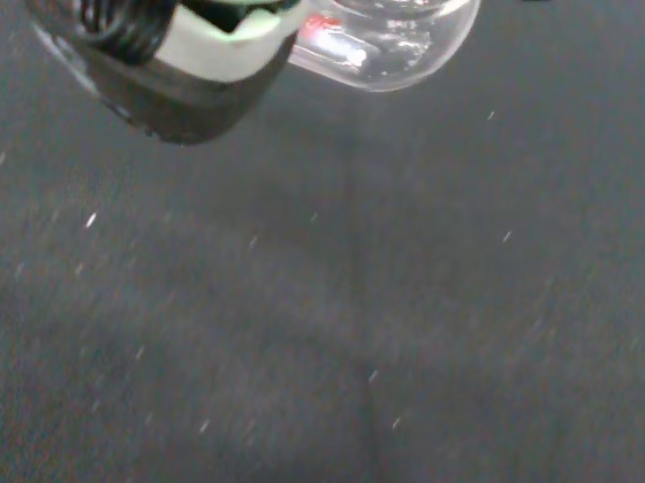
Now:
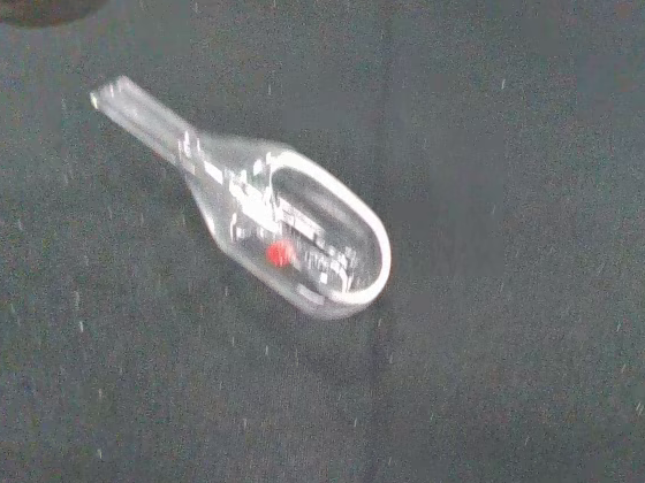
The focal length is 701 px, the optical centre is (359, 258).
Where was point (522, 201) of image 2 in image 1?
[538, 224]
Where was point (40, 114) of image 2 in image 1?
out of view
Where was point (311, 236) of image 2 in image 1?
moved
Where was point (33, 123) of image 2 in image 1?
out of view
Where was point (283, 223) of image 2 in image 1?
moved
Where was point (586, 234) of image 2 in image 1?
[628, 255]
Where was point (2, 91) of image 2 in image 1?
out of view
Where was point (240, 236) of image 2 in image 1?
moved
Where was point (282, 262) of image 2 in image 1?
moved
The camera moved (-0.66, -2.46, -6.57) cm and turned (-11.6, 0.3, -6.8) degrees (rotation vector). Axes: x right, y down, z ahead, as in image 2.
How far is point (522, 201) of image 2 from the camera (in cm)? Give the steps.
Match in image 1: (538, 224)
Lens distortion: small
With the camera's turn undone = (538, 224) rotated by (11.6, -0.3, 6.8) degrees = (550, 101)
Disparity in y = 101 - 201 = -100 px
Pixels from centre = 101 - 258 = -157 px
Depth = (focal length × move down - pixels from centre × move ahead) / disparity = (701 × (-2.46) - (-157) × (-6.57)) / (-100) = (-1724.46 - 1031.49) / (-100) = -2755.95 / (-100) = 27.6 cm
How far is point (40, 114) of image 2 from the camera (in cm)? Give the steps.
Match in image 1: out of view, so can't triangulate
Estimated depth ≈ 22.4 cm
